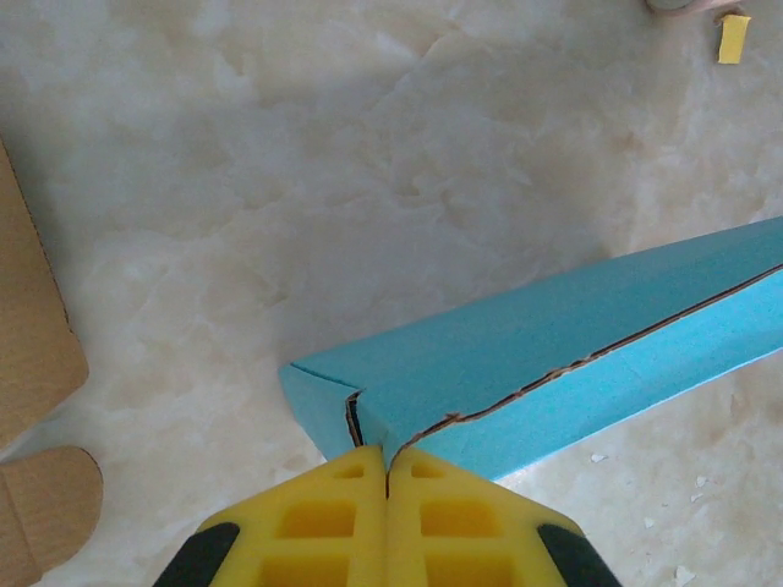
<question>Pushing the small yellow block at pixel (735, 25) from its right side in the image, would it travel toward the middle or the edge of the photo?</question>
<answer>the middle</answer>
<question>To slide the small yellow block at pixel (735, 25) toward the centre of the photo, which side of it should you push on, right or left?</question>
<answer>right</answer>
